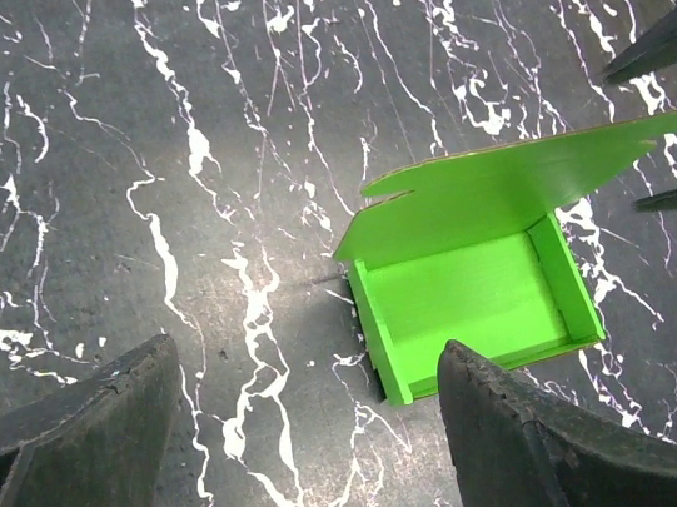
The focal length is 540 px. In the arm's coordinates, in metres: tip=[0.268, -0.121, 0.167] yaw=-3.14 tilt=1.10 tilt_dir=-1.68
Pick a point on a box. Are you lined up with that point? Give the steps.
Box: at (463, 274)
Spot straight below the gripper: (252, 370)
Offset right in the image ~ 0.125 m
Offset up in the image ~ 0.058 m
Image right, in the arm's axes = (cos(yaw), sin(yaw)) = (cos(-3.14), sin(-3.14)) = (-1.000, -0.002)
Image up, in the arm's axes = (-sin(yaw), cos(yaw)) = (0.002, -1.000)
Move = offset right * image right + offset up * image up = 0.125 * (-1.000, -0.002) + 0.058 * (0.002, -1.000) = (-0.125, -0.058) m
New position = tip + move = (0.268, -0.121) + (-0.125, -0.058) = (0.143, -0.179) m
Length of the move = sqrt((-0.125)**2 + (-0.058)**2) = 0.138 m
Lined up (within 0.02 m)? 0.138 >= 0.02, so no
